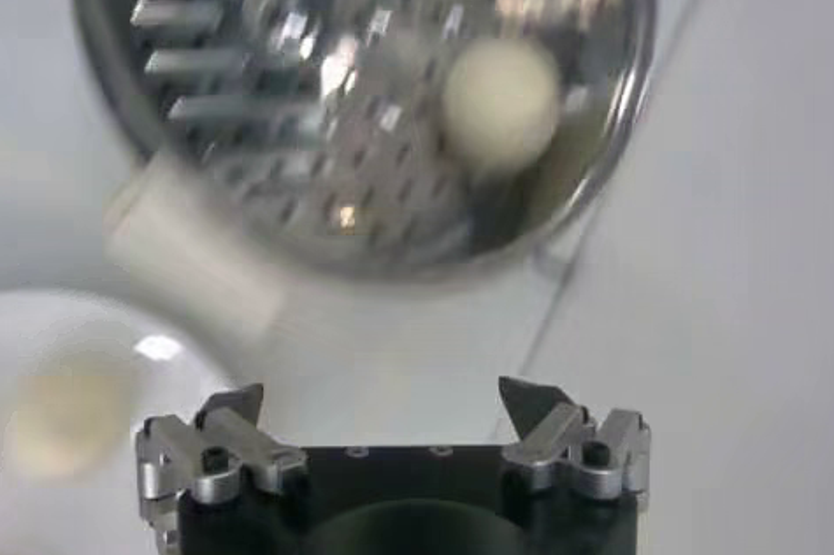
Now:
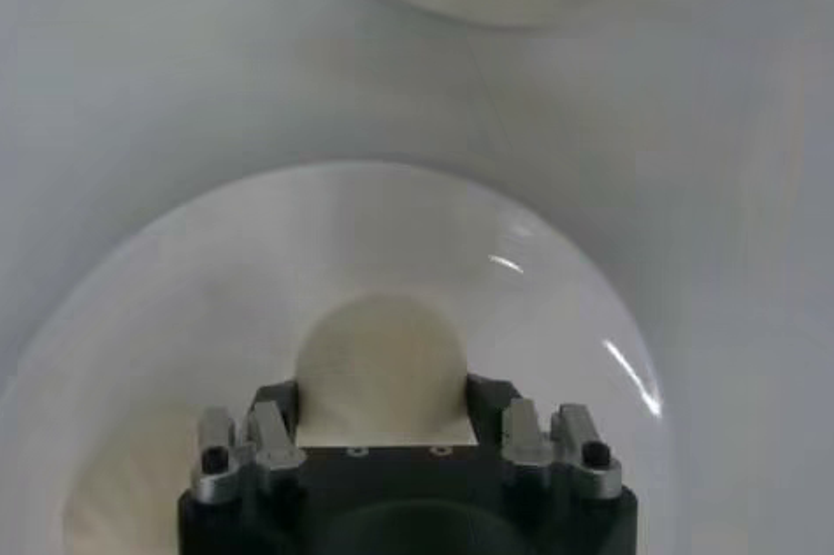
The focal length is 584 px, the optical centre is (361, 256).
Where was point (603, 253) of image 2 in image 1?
[266, 382]
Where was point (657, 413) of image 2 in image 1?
hidden
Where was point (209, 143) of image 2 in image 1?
[26, 246]
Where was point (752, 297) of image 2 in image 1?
[357, 434]
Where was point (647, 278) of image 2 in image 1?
[291, 405]
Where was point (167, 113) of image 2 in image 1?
[4, 220]
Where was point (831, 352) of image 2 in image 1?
hidden
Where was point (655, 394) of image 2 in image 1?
hidden
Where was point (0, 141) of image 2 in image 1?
out of view
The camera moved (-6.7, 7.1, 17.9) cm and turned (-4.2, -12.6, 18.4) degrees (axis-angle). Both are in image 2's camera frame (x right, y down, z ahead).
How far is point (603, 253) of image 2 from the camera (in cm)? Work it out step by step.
In image 1: (266, 382)
Lens distortion: small
Corrected for the turn = (266, 382) rotated by (4.2, 12.6, -18.4) degrees = (431, 341)
Disparity in x = 431 - 603 = -172 px
Pixels from centre = 431 - 361 = 70 px
Depth = (focal length * move right - pixels from centre * move ahead) / disparity = (584 * (-6.7) - 70 * 17.9) / (-172) = (-3912.8 - 1253) / (-172) = -5165.8 / (-172) = 30.0 cm
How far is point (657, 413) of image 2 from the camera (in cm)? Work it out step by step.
In image 1: hidden, so can't triangulate
Depth ~ 28.4 cm
